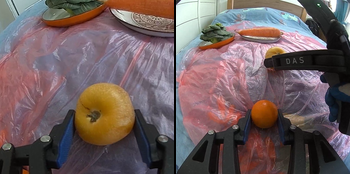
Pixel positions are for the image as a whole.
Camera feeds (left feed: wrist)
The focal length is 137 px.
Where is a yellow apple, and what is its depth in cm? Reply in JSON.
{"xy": [105, 120], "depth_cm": 9.3}
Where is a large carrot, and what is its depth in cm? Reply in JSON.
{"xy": [152, 4], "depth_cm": 20.6}
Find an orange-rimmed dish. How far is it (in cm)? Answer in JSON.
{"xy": [72, 20], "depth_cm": 25.6}
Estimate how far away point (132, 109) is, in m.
0.101
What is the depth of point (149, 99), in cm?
13.5
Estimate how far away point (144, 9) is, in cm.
21.6
